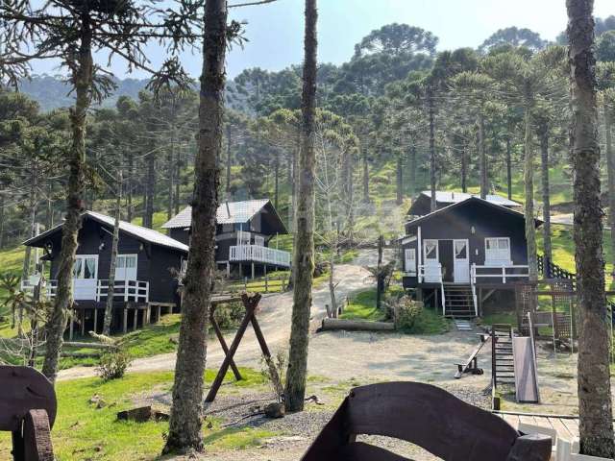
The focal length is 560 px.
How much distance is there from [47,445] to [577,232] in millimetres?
5556

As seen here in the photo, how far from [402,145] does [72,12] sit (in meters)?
60.9

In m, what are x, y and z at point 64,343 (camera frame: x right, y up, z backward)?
(-9.49, -4.42, -21.83)

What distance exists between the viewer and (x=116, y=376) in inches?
660

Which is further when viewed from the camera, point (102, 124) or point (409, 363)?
point (102, 124)

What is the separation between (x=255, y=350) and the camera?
71.2 ft

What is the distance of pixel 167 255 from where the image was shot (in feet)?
112

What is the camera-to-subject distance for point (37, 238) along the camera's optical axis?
31609 mm

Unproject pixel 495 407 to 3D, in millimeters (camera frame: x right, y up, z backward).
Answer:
(3268, -3084, -9703)

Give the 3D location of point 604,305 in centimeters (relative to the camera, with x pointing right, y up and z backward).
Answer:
(320, -81, -601)

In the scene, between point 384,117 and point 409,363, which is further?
point 384,117

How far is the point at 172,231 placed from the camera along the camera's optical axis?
1684 inches

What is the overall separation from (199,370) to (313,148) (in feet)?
19.0

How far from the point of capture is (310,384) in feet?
47.6

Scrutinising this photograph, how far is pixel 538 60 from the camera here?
90.0ft

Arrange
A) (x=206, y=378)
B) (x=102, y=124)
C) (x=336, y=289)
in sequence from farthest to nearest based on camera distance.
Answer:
(x=102, y=124) > (x=336, y=289) > (x=206, y=378)

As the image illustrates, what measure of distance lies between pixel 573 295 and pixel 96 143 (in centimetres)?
3689

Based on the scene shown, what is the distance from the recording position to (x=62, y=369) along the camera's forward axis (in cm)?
2091

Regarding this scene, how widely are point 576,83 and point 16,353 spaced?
35.0 ft

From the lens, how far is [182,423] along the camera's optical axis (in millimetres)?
7324

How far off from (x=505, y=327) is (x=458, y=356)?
5319mm

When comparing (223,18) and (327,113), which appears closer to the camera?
(223,18)

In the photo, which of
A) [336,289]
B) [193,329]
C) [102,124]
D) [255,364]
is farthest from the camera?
[102,124]
